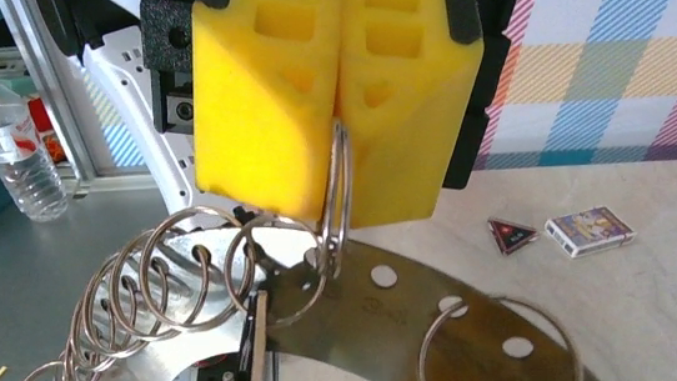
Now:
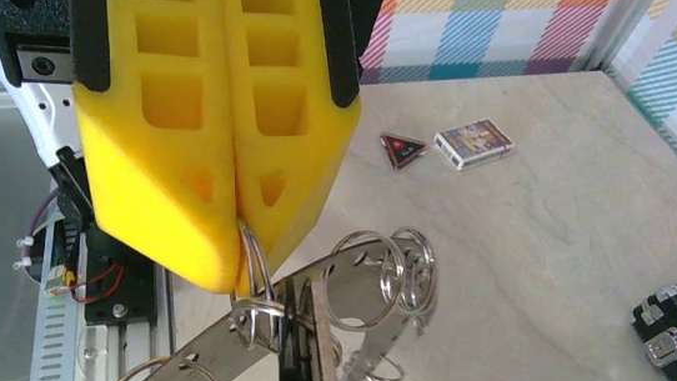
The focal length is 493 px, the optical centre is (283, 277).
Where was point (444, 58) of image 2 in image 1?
[555, 144]
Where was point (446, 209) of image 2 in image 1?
[559, 297]
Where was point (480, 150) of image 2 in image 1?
[596, 238]
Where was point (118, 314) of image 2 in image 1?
out of view
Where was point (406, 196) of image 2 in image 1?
[515, 282]
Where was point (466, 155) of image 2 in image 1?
[581, 243]
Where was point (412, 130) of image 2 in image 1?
[522, 216]
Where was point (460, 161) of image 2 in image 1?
[574, 249]
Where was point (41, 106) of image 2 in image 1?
[182, 193]
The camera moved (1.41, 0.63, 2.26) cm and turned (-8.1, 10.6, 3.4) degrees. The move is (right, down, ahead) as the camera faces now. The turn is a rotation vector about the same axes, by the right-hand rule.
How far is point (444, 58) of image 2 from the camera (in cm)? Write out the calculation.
Match in image 1: (555, 144)
Lens distortion: small
Corrected for the turn = (555, 144) rotated by (8.1, -10.6, -3.4) degrees = (446, 67)
Disparity in y = 67 - 58 = 9 px, too small to triangulate
Estimated depth: about 78.8 cm
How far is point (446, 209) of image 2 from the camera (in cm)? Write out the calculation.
Match in image 1: (559, 297)
Lens distortion: small
Corrected for the turn = (559, 297) rotated by (8.1, -10.6, -3.4) degrees = (449, 215)
Disparity in y = 215 - 209 = 6 px, too small to triangulate
Estimated depth: about 60.3 cm
